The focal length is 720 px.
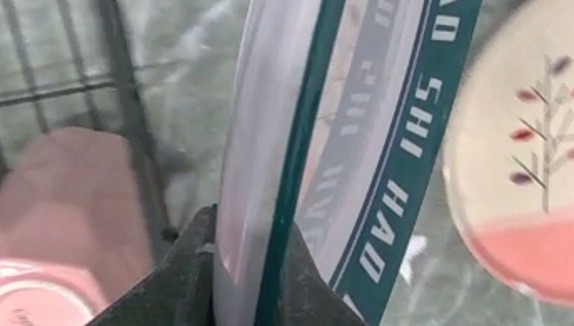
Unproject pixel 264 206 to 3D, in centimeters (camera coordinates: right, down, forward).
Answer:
(-0.3, 0.6, 9.5)

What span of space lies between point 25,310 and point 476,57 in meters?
0.261

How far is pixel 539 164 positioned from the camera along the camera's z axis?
1.355ft

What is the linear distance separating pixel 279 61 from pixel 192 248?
0.137 feet

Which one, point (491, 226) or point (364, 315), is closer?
point (364, 315)

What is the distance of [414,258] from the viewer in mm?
436

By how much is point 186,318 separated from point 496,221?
360 millimetres

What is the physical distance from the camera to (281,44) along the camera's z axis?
89 mm

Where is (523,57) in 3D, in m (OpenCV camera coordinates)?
(0.128, -0.057, 0.390)

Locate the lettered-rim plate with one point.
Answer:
(381,25)

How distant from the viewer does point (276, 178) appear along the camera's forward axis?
0.307 feet

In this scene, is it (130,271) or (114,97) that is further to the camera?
(114,97)

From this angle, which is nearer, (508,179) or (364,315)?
(364,315)

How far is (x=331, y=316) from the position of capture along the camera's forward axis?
92mm

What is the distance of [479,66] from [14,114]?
0.251 metres

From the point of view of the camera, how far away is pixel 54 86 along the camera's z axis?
377 mm

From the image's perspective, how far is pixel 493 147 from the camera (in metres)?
0.407

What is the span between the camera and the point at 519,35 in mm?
385
